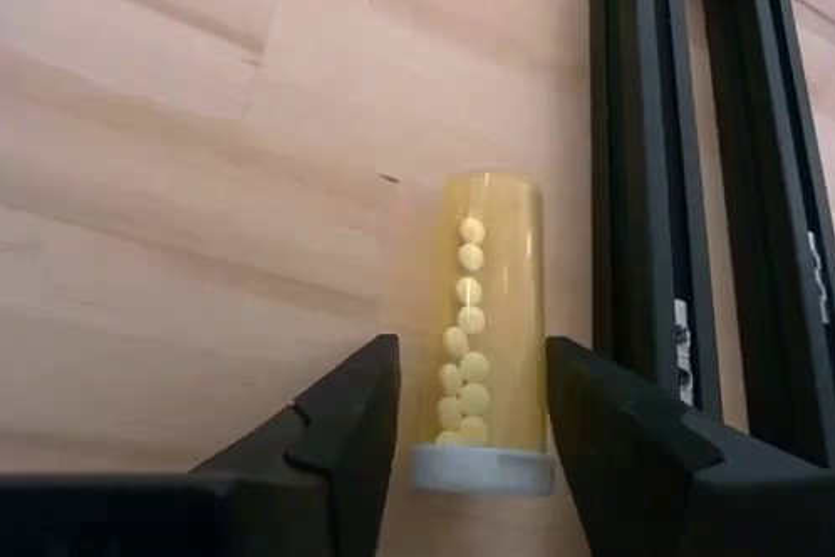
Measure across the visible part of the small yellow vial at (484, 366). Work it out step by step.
Actual size ≈ 5.9 cm
Edge pixels: (484, 173), (484, 492)
Size in pixels = 492 - 173 = 319 px
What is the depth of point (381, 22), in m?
0.13
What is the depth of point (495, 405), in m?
0.09
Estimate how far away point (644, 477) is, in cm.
6.7
